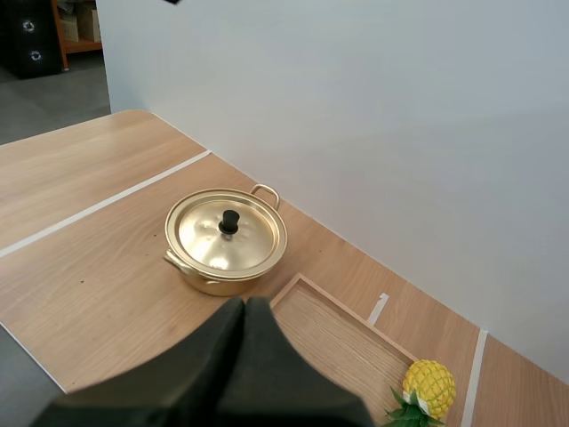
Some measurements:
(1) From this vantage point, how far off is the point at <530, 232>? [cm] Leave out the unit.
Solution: 45.8
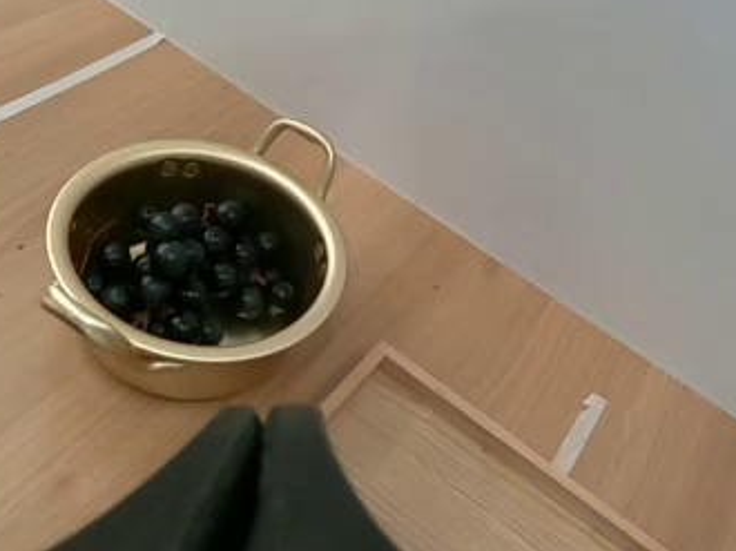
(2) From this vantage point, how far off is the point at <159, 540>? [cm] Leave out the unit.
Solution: 7.6
